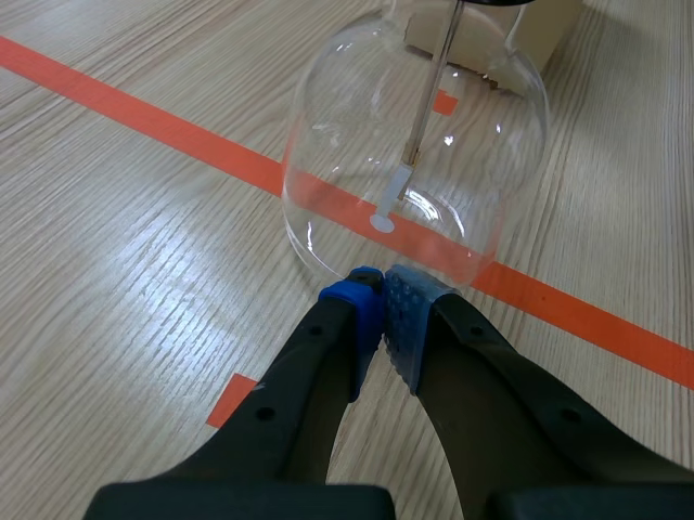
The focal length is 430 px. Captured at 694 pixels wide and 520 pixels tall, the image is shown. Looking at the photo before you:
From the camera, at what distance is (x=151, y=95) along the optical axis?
0.757 ft

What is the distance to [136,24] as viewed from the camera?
263 millimetres

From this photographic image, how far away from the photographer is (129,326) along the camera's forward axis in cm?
16.2

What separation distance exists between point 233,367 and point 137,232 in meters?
0.076

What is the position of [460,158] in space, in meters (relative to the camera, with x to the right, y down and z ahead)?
(0.062, -0.062, 0.239)

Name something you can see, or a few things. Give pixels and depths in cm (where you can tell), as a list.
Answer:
- thin rod (427, 103)
- flask (419, 131)
- small pale vane (388, 205): 21.1 cm

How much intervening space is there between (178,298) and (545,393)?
0.473 feet

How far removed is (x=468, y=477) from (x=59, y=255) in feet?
0.575

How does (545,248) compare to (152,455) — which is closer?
(152,455)

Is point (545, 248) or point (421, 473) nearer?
point (421, 473)

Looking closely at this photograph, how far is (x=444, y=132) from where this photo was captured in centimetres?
25.0

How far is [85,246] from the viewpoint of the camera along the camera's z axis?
177 millimetres

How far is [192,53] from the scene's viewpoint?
25.5cm

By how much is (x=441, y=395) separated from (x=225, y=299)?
4.22 inches

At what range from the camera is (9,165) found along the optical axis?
19.4cm

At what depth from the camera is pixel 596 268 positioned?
0.689 feet

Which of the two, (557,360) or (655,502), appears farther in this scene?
(557,360)

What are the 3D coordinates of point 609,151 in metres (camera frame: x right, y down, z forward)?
(0.161, -0.073, 0.261)
